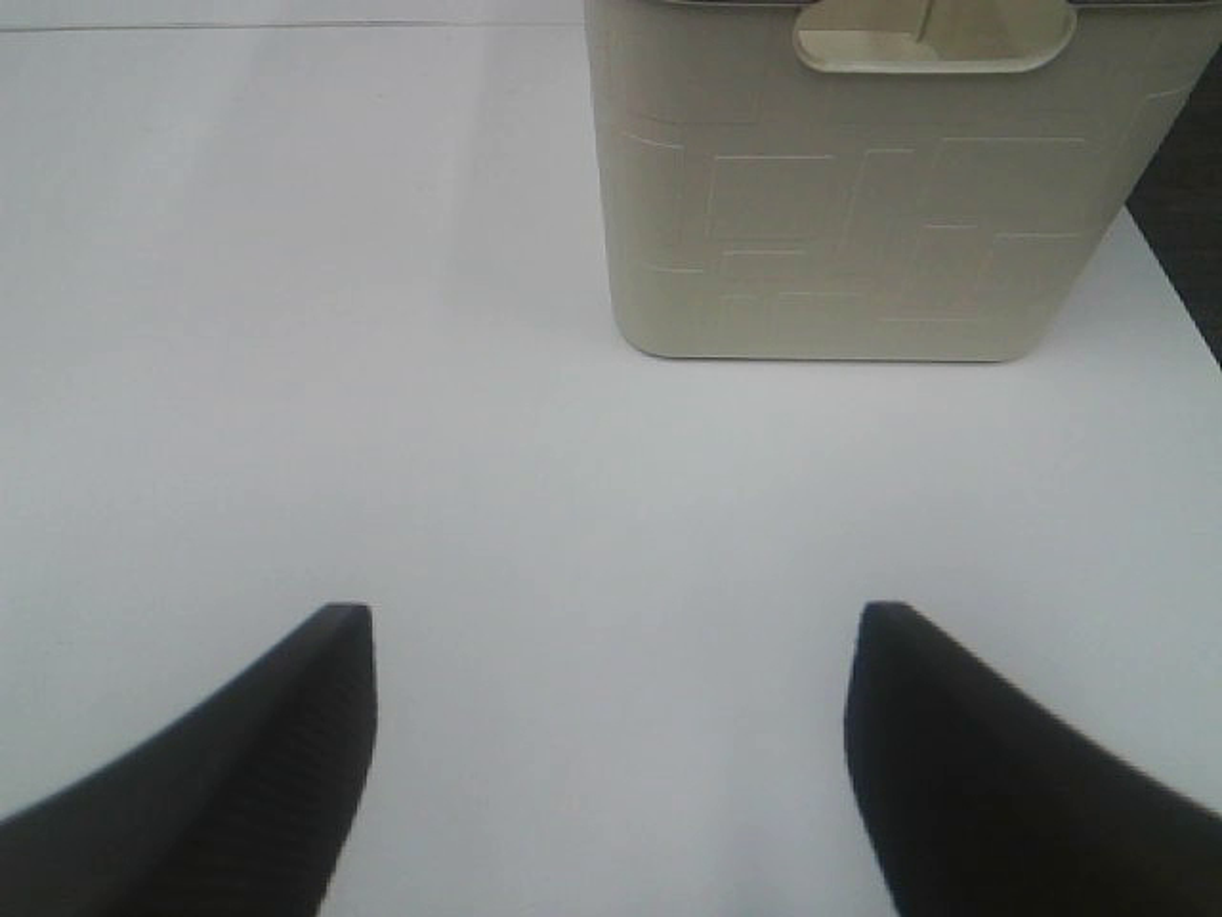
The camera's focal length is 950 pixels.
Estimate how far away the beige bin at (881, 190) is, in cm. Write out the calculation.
Real span ~ 20.8 cm
Opposite edges: (600, 181), (1137, 181)
Span in the image = 1137 - 600 = 537 px
Distance from the camera = focal length * real span / span in the image = 950 * 20.8 / 537 = 36.8 cm
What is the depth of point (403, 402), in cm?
45.7
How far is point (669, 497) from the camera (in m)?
0.428
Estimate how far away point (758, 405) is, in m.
0.461
